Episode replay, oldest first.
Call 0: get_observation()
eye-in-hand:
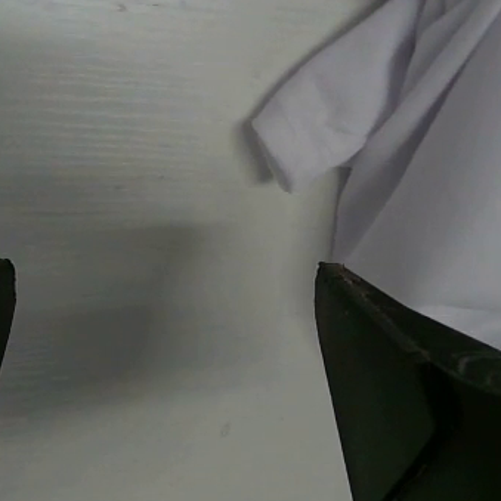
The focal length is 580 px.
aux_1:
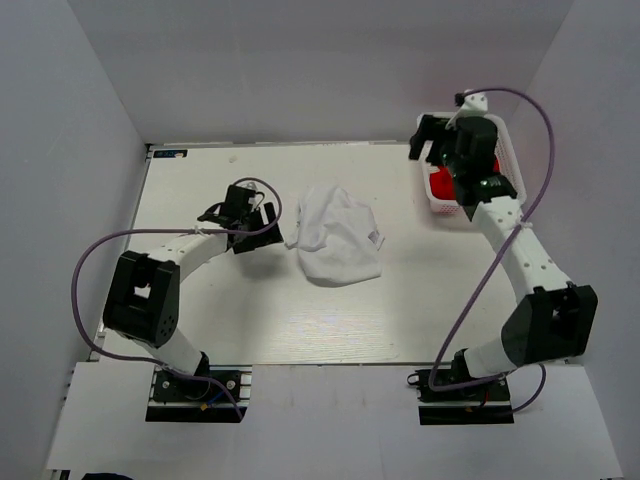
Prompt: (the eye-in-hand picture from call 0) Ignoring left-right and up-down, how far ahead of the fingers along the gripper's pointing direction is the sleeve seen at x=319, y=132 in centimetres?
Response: 5.7 centimeters

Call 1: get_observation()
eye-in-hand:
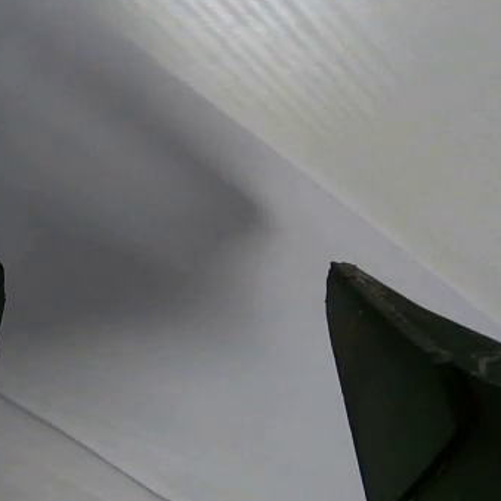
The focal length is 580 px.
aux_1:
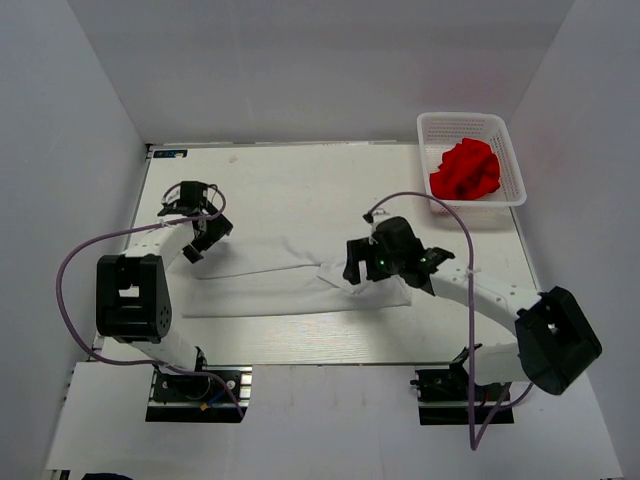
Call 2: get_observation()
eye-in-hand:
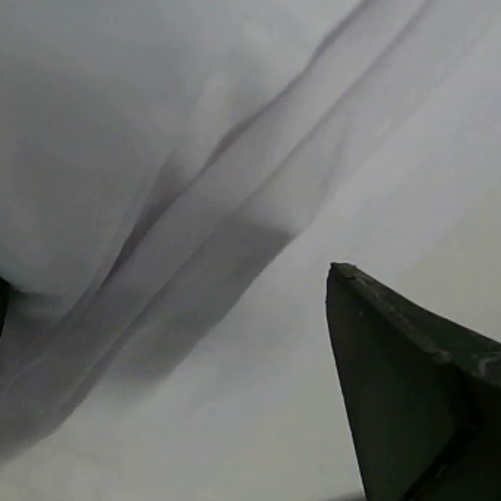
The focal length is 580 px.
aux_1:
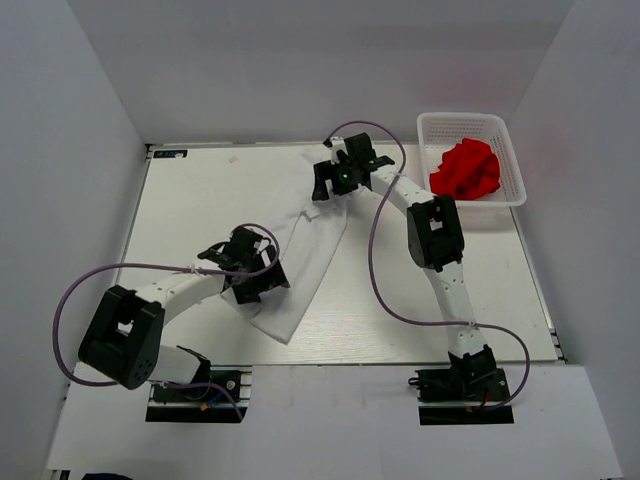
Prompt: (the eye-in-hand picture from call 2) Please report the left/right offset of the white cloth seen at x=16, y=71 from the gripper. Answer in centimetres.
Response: left: 3.0 centimeters

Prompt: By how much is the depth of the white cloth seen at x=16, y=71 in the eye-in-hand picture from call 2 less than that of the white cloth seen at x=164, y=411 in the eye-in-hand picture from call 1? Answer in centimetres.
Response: 9.7 centimeters

